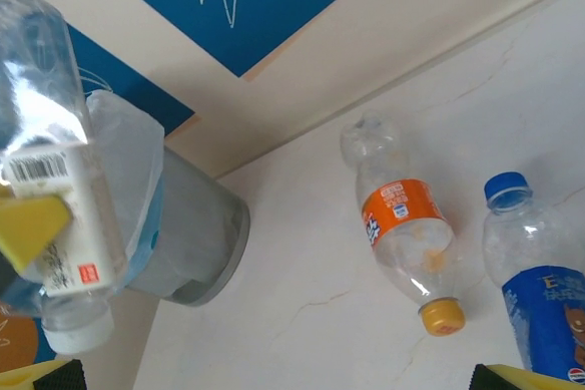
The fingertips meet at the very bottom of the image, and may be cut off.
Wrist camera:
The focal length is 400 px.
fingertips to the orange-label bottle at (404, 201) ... 11.0 inches.
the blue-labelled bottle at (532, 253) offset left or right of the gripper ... 6.6 inches right.
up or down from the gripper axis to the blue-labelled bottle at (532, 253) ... Down.
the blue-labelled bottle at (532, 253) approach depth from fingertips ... 6.2 inches.
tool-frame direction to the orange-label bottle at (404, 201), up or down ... Down.
